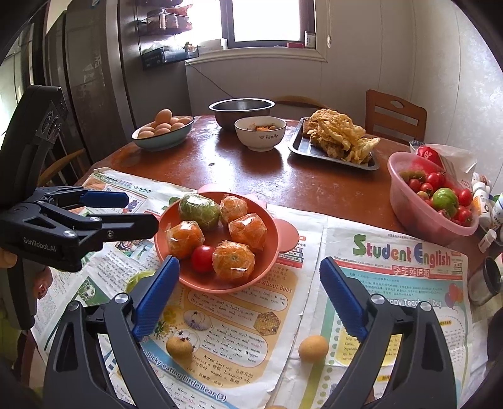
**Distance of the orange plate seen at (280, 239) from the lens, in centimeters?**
20.3 cm

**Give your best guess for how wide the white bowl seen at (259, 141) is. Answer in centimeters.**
10.0 cm

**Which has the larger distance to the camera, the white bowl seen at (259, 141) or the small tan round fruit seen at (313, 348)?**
the white bowl

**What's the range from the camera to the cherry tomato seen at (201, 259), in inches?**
7.5 in

